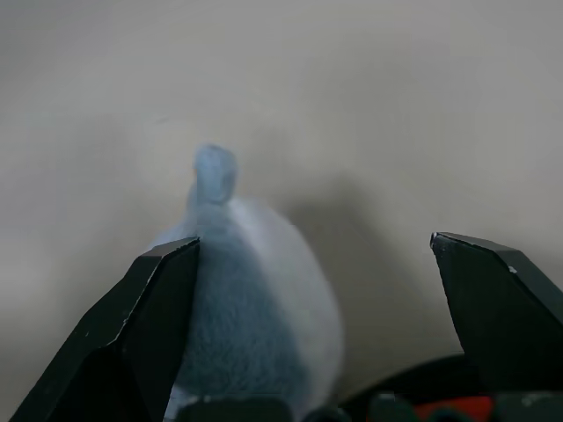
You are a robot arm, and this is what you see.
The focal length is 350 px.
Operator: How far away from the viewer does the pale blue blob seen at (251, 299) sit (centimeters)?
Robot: 9 centimeters
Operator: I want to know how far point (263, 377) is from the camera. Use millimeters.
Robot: 85 millimeters
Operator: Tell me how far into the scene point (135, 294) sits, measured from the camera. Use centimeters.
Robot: 7 centimeters
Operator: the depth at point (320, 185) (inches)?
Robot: 6 inches
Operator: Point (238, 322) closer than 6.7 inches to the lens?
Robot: Yes
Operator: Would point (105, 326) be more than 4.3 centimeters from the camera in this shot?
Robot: Yes
